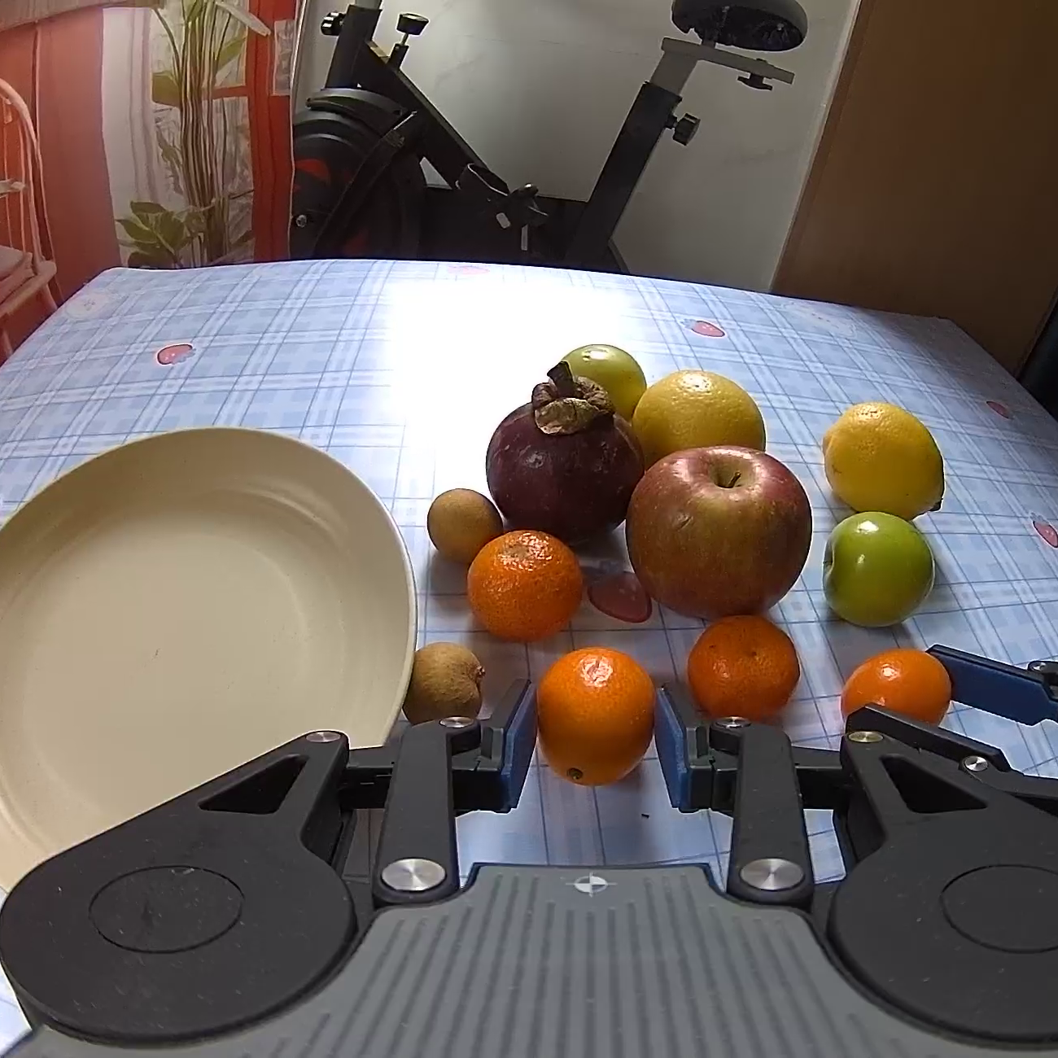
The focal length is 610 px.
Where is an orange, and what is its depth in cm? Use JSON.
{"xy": [593, 699], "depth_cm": 14.0}
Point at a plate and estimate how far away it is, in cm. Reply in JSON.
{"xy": [204, 596], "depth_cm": 18.9}
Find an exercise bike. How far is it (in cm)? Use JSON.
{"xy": [367, 133], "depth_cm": 85.6}
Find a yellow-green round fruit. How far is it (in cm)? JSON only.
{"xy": [606, 365], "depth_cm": 26.5}
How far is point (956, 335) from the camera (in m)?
0.537
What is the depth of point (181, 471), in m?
0.209
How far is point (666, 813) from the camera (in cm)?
17.4
